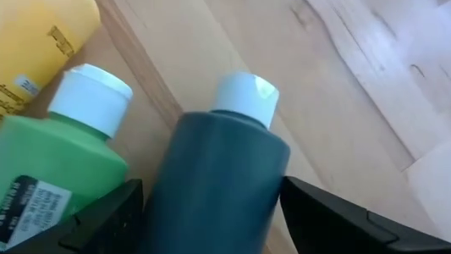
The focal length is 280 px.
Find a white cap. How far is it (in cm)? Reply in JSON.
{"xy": [92, 97], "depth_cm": 9.9}
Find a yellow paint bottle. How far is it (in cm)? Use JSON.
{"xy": [3, 39], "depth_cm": 9.7}
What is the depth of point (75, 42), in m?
0.118
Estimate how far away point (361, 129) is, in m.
0.156
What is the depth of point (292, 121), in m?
0.151
